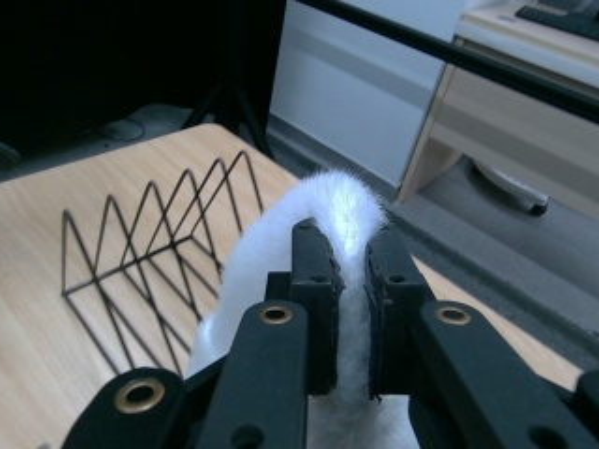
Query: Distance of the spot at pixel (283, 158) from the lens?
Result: 1.87 metres.
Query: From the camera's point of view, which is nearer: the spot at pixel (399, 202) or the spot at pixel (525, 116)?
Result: The spot at pixel (525, 116).
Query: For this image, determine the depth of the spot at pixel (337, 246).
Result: 0.10 metres.
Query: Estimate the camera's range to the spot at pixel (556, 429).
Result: 0.05 metres.
